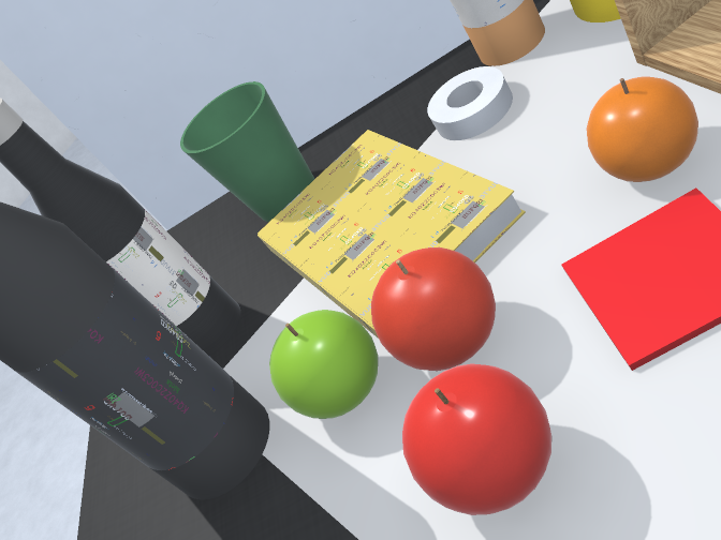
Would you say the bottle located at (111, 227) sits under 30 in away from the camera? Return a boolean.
True
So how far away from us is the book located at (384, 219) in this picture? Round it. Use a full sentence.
Seen from the camera, the book located at (384, 219) lies at a depth of 22 in.
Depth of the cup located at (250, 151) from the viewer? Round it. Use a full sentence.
The distance between the lens and the cup located at (250, 151) is 25 in.
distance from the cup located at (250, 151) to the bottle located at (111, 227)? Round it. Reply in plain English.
Straight-line distance, the cup located at (250, 151) to the bottle located at (111, 227): 6 in.
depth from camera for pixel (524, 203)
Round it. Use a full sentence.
Looking through the camera, pixel (524, 203) is about 21 in away.
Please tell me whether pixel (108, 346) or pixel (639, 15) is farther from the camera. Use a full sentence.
Between pixel (108, 346) and pixel (639, 15), the more distant from the lens is pixel (639, 15).
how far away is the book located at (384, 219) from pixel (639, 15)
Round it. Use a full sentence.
The Euclidean distance from pixel (639, 15) to the book located at (384, 219) measures 9 in.
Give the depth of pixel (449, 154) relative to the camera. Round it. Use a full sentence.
Pixel (449, 154) appears at a camera distance of 24 in.
